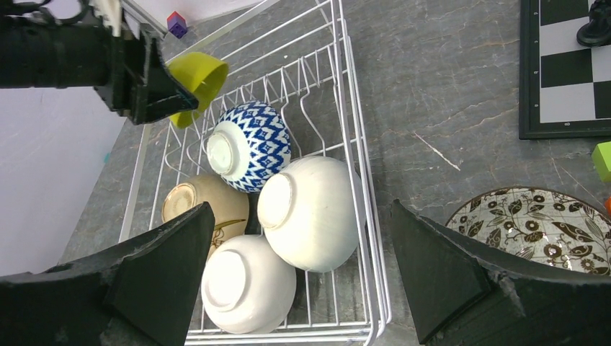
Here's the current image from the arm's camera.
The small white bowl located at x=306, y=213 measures 8.7cm across.
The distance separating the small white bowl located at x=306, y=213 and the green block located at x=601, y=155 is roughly 23.5cm.
